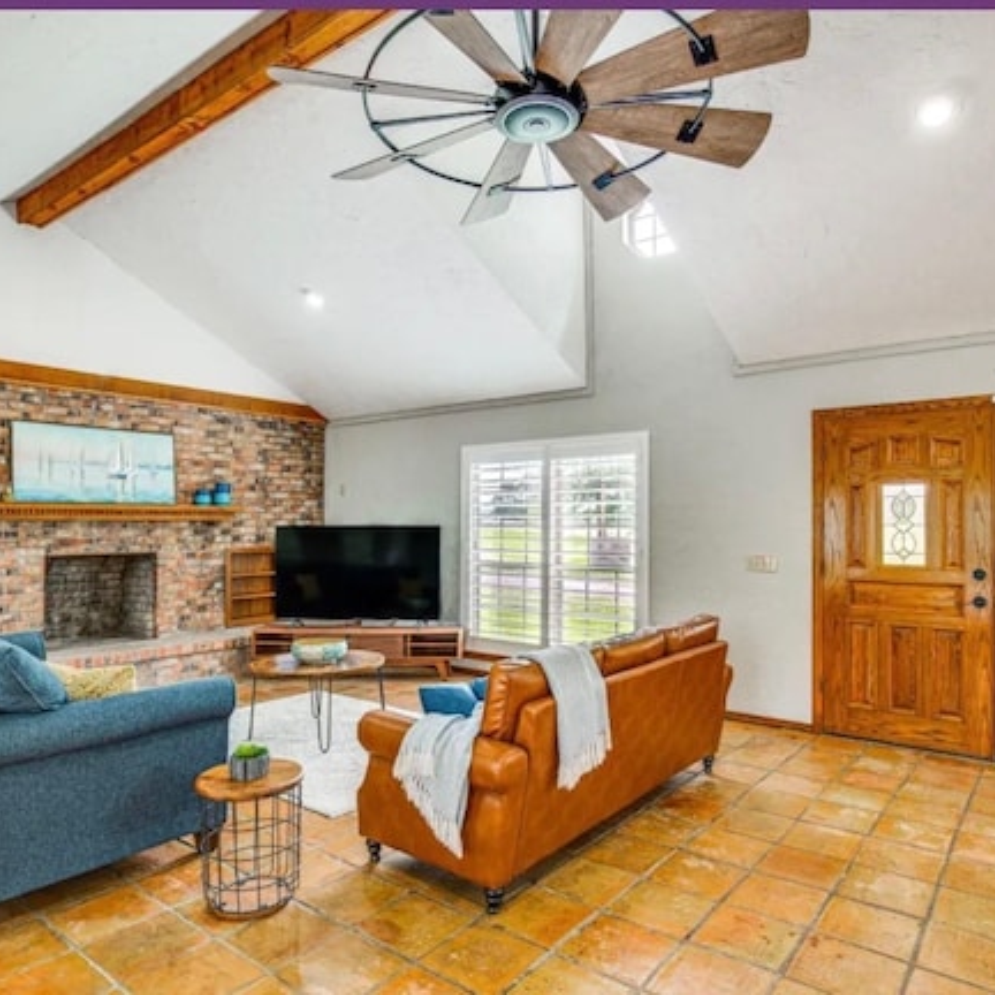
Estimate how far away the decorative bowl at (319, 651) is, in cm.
536.3
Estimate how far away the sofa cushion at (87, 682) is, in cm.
354.1
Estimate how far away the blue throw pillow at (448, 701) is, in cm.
403.5
